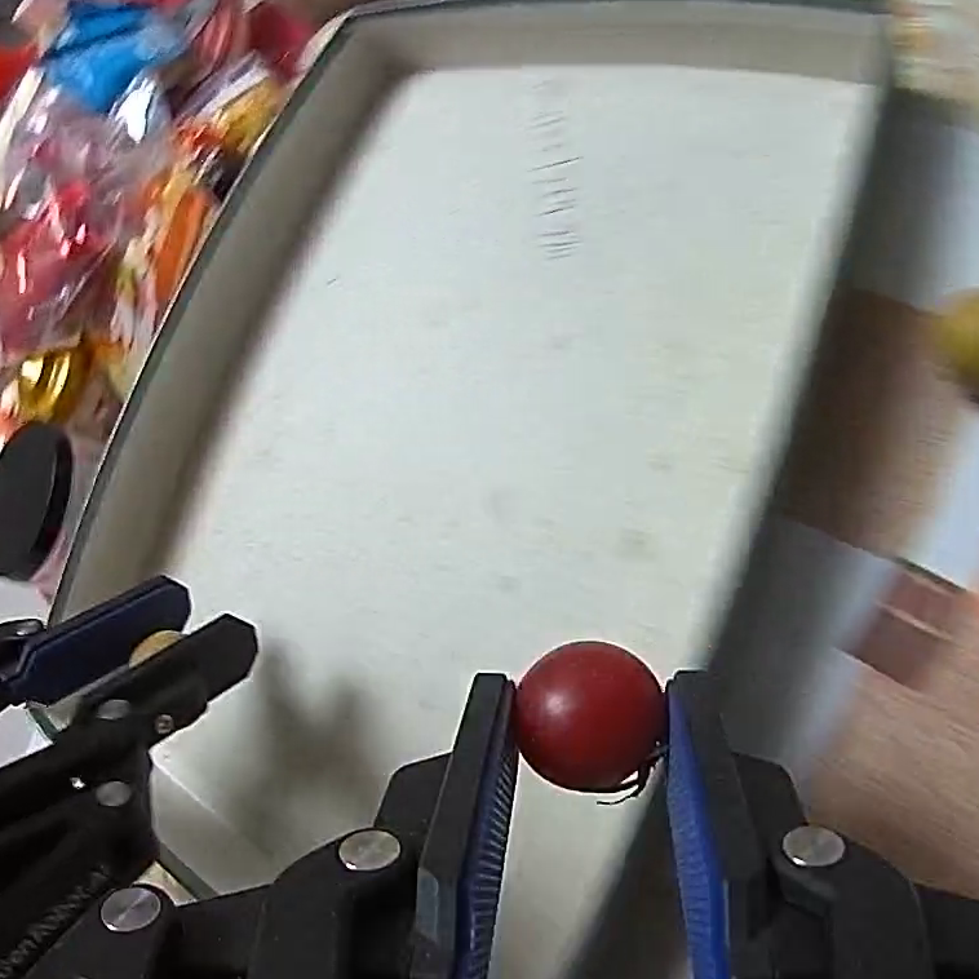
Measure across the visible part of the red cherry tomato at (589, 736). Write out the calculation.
Physical size ≈ 2.3 cm
Edge pixels: (589, 641), (589, 792)
Size in pixels = 792 - 641 = 151 px
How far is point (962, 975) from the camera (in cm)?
6.3
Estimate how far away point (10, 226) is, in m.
0.48
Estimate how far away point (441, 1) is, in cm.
24.2
